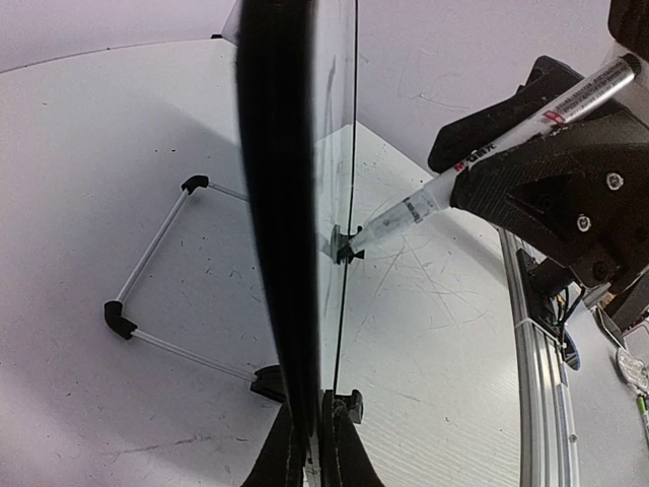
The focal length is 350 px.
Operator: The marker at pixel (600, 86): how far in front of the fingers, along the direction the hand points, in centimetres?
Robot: ~3.4 centimetres
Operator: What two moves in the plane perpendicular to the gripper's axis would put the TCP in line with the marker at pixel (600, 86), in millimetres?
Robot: 97 millimetres to the right and 98 millimetres up
